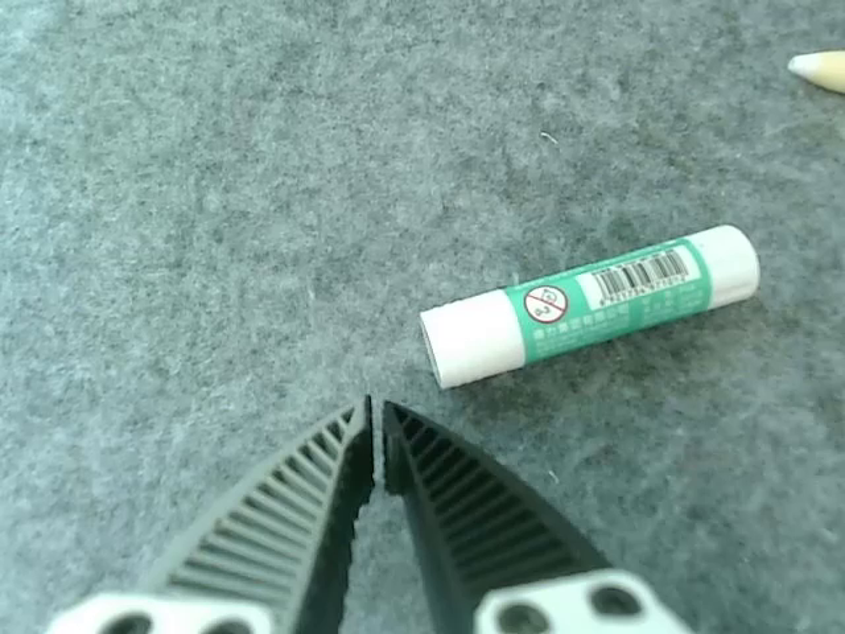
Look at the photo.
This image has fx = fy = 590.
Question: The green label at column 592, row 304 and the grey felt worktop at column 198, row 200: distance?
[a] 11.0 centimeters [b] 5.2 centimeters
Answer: [a]

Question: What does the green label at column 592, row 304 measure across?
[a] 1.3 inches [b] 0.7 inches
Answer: [b]

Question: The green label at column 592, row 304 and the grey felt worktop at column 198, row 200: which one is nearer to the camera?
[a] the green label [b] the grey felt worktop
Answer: [a]

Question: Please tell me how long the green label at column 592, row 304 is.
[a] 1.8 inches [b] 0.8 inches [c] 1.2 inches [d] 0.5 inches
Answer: [a]

